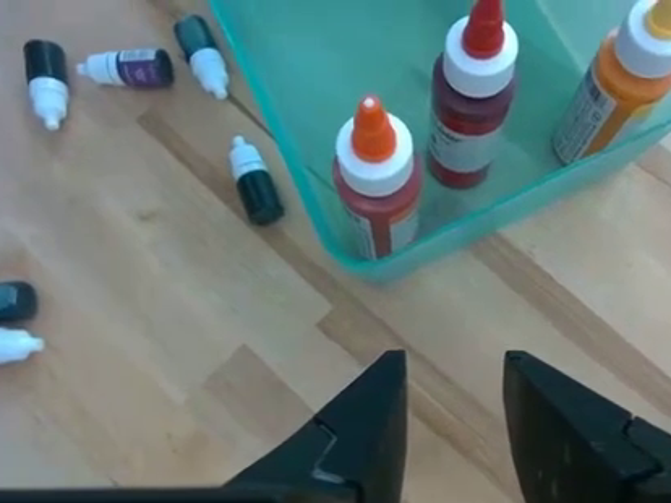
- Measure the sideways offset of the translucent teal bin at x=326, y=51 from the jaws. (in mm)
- 62 millimetres left
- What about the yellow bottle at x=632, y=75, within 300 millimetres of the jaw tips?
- yes
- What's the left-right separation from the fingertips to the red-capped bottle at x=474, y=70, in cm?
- 1.1 centimetres right
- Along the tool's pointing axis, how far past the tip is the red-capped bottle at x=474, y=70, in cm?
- 11.3 centimetres
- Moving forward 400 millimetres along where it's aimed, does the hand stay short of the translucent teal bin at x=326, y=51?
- no
